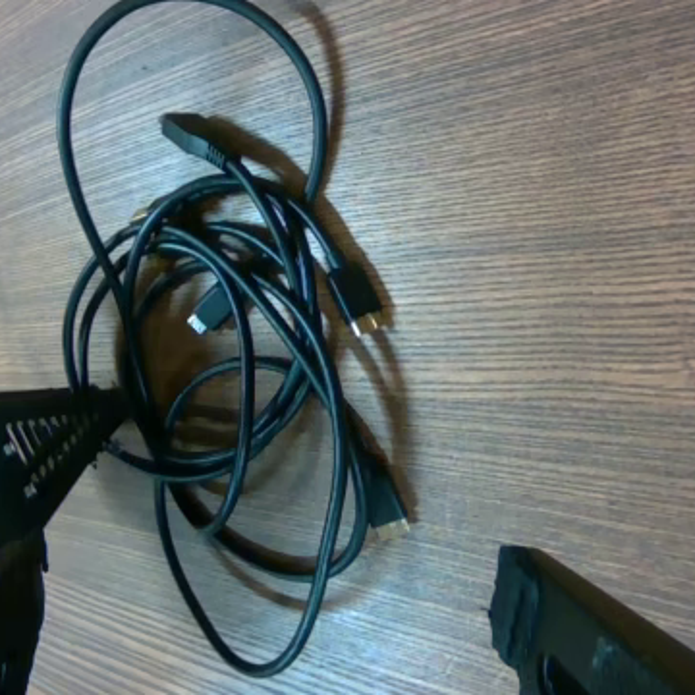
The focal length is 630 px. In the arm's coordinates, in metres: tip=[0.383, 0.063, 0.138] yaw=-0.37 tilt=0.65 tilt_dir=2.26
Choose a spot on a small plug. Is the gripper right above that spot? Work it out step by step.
Small plug: pixel (350, 282)
Where the gripper would land: (514, 401)
Offset right in the picture ~ -0.061 m
Offset up in the picture ~ 0.039 m
Picture right, in the arm's axes = (cos(yaw), sin(yaw)) = (cos(-0.37), sin(-0.37)) = (0.932, -0.362)
Picture up, in the arm's axes = (-sin(yaw), cos(yaw)) = (0.362, 0.932)
Move = offset right * picture right + offset up * picture up = -0.061 * (0.932, -0.362) + 0.039 * (0.362, 0.932) = (-0.043, 0.058) m
Goal = tip + move = (0.383, 0.063) + (-0.043, 0.058) = (0.340, 0.121) m
Length of the move = sqrt((-0.043)**2 + 0.058**2) = 0.072 m
Lined up (within 0.02 m)? 0.072 >= 0.02, so no
